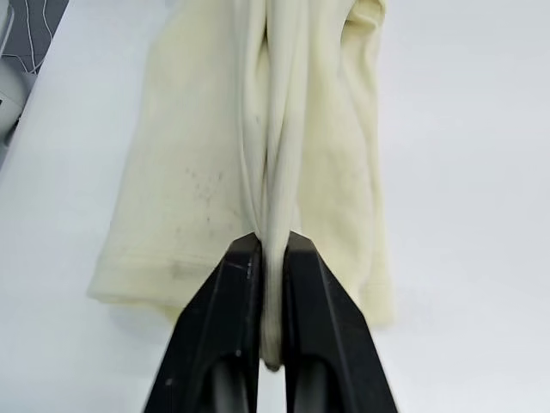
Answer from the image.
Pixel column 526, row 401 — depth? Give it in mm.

117 mm

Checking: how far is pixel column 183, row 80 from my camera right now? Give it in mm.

172 mm

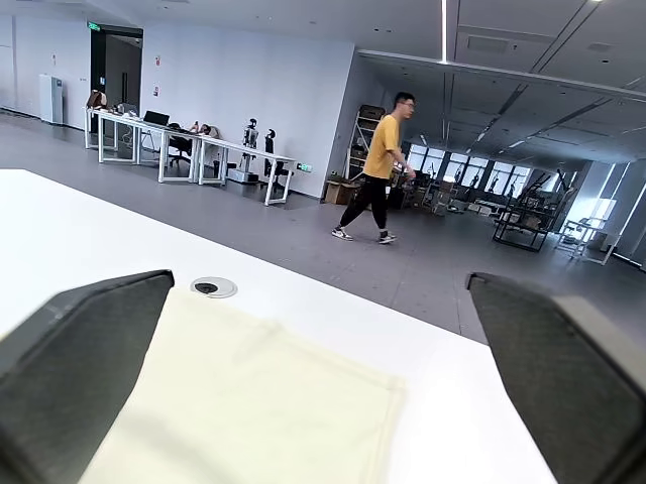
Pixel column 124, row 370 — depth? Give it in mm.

75 mm

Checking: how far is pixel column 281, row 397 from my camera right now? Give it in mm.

261 mm

